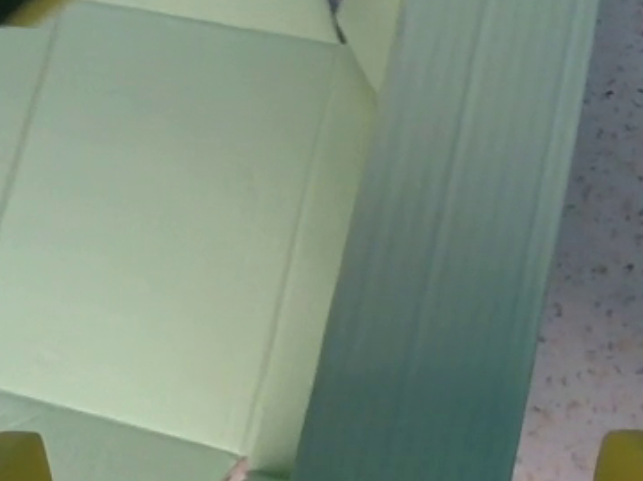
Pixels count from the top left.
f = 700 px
Give the depth of the box seen at (148, 220) relative to the camera. Reply in plain English. The camera is 9.2 inches from the box seen at (148, 220).
Give the depth of pixel (123, 371) relative to the camera. Reply in plain English. The camera is 9.0 inches from pixel (123, 371).
Give the depth of pixel (72, 152) relative to the camera. Reply in plain English. The camera is 9.4 inches from pixel (72, 152).
Give the depth of pixel (337, 460) relative to the camera. Reply in plain English. The camera is 4.6 inches from pixel (337, 460).
Give the depth of pixel (262, 168) relative to the camera. Reply in plain English. The camera is 9.2 inches from pixel (262, 168).
Give the depth of pixel (282, 266) relative to the camera. Reply in plain English. The camera is 9.1 inches from pixel (282, 266).
